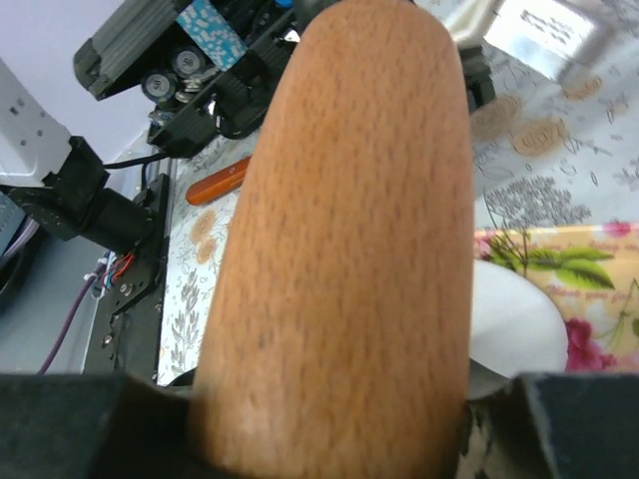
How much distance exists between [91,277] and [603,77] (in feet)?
1.915

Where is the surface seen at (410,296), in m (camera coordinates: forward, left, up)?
(0.054, -0.012, -0.007)

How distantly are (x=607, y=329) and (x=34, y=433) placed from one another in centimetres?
20.3

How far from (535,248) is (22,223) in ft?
3.038

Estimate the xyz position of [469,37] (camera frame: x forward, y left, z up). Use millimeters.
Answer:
(169, -60, 81)

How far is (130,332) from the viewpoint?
0.444m

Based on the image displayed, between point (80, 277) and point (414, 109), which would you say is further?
point (80, 277)

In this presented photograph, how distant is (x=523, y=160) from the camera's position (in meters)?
0.247

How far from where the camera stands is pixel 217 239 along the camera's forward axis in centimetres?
42.9

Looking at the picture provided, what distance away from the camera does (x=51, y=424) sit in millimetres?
33

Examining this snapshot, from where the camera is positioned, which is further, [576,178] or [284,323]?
[576,178]

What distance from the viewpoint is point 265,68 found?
0.492 metres

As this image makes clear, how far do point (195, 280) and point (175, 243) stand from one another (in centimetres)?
8.4

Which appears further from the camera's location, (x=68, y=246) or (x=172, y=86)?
(x=68, y=246)

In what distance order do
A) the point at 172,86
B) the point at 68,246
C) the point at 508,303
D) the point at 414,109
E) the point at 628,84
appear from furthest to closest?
the point at 68,246 → the point at 172,86 → the point at 628,84 → the point at 508,303 → the point at 414,109

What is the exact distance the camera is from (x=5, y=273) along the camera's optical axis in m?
0.750

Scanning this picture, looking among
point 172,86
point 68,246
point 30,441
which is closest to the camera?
point 30,441

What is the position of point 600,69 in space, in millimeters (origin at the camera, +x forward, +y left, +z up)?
(243, -165, 100)

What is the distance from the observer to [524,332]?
0.194 metres

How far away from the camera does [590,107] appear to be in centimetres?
23.5

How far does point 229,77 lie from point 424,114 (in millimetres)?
482

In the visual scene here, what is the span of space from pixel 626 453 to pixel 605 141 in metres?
0.241

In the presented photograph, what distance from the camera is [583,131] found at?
231 mm
